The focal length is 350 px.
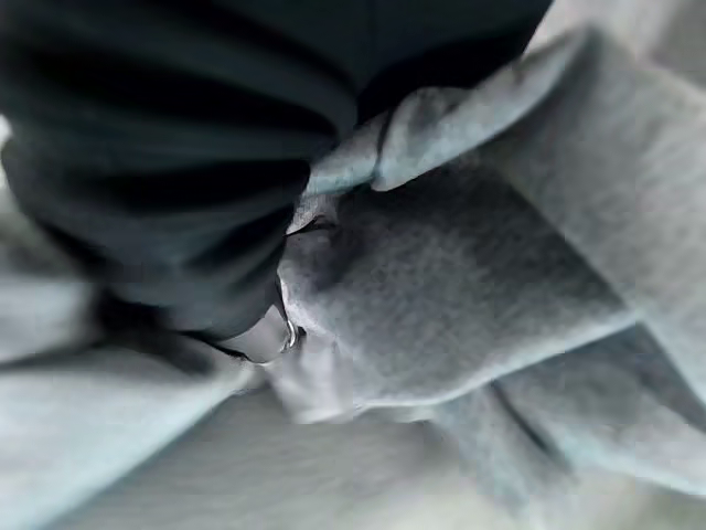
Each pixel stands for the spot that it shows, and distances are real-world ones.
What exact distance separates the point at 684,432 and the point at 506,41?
0.084 metres

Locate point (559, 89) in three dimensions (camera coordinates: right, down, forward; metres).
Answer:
(0.040, -0.034, 0.063)

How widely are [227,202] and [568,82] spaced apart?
0.062 meters

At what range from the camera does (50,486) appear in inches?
2.94

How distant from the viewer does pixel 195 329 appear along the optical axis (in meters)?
0.081

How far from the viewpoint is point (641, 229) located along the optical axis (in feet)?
0.193

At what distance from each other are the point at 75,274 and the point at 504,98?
0.277ft

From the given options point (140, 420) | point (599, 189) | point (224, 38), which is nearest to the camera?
point (224, 38)

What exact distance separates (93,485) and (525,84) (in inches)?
5.23

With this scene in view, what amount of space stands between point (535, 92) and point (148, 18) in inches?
2.46

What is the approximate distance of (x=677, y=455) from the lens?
0.226 ft

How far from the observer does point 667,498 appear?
4.89 inches

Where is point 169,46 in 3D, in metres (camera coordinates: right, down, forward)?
(-0.017, -0.024, 0.036)

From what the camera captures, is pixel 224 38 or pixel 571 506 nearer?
pixel 224 38

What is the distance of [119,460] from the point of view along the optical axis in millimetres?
93

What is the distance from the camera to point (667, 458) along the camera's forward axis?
70 mm

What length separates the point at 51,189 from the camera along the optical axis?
0.047 meters

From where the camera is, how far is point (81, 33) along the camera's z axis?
0.038 m

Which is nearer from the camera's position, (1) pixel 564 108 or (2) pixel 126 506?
(1) pixel 564 108

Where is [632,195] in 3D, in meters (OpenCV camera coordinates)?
(0.050, -0.015, 0.059)

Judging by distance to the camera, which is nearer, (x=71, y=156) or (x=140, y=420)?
(x=71, y=156)

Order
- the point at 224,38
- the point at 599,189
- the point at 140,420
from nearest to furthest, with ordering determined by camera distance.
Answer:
the point at 224,38 < the point at 599,189 < the point at 140,420
